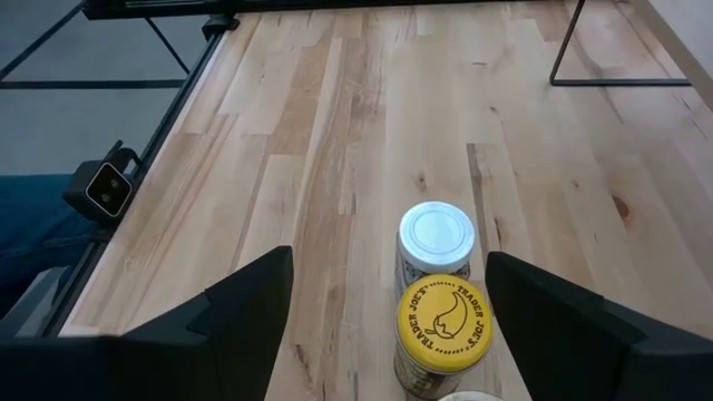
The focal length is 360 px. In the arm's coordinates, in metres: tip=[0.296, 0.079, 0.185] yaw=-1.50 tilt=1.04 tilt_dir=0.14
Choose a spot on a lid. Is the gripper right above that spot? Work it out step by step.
Lid: at (443, 319)
Spot straight below the gripper: (399, 395)
Gap right in the image ≈ 0.024 m
Gap up in the image ≈ 0.014 m
Image right, in the arm's axes = (cos(yaw), sin(yaw)) = (cos(-1.50), sin(-1.50)) = (0.071, -0.997)
Image up, in the arm's axes = (-sin(yaw), cos(yaw)) = (0.997, 0.071)
Move = gap right * image right + gap up * image up = 0.024 * (0.071, -0.997) + 0.014 * (0.997, 0.071) = (0.016, -0.023) m
Goal = tip + move = (0.296, 0.079) + (0.016, -0.023) = (0.312, 0.056) m
Distance to move = sqrt(0.016^2 + (-0.023)^2) = 0.028 m
Lined up (within 0.02 m)? 0.028 >= 0.02, so no
